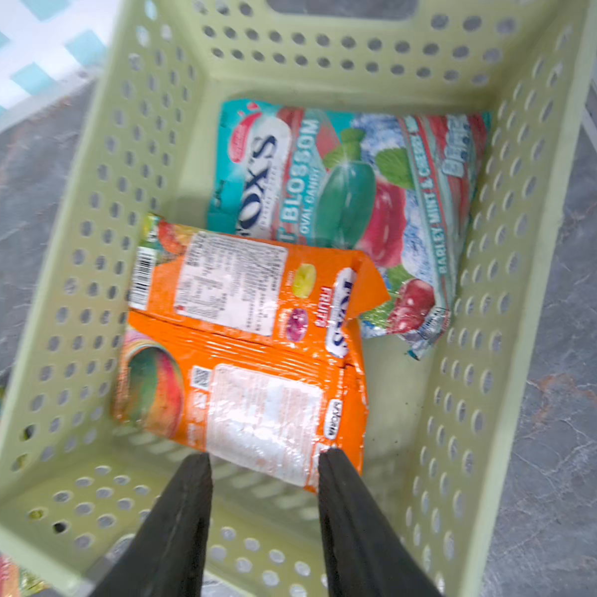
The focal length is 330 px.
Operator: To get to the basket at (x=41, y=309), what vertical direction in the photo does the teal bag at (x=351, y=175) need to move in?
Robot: Down
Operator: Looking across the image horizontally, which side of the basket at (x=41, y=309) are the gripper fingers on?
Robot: Right
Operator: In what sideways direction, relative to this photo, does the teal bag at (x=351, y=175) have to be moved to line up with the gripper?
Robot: Left
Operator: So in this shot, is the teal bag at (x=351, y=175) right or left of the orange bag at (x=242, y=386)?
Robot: Right
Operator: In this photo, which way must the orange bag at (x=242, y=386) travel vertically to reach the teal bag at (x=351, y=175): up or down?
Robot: Up
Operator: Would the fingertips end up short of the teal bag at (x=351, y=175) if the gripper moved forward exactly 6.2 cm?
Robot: Yes
